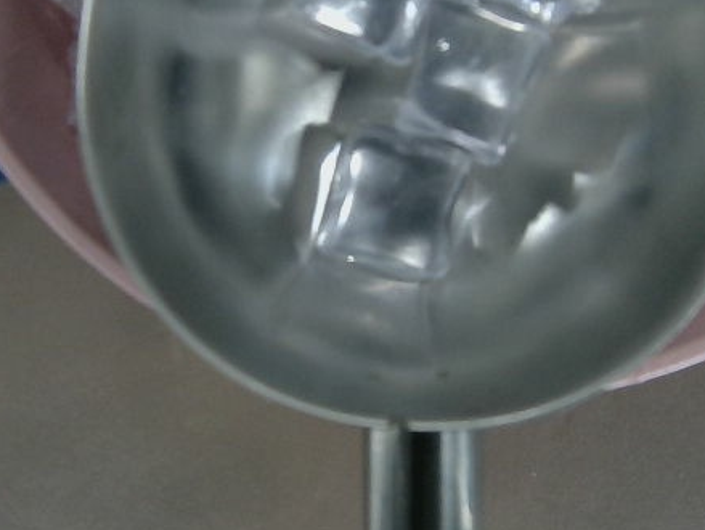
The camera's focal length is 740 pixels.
What is the depth separation between the spot at pixel x=297, y=87 and the spot at pixel x=42, y=264, the farther of the two?
Options: 64 millimeters | 91 millimeters
=> 91 millimeters
What is the depth separation between the spot at pixel x=339, y=248 and the spot at pixel x=647, y=489, the farther of the two?
Options: 99 millimeters | 57 millimeters
=> 99 millimeters
What is the depth separation between the spot at pixel x=114, y=180 and the spot at pixel x=615, y=508, the farther of the two?
Options: 55 millimeters | 110 millimeters
=> 110 millimeters
Give me the range from the camera to the spot at pixel x=142, y=243.
Options: 170 millimeters | 79 millimeters | 116 millimeters | 250 millimeters
=> 116 millimeters
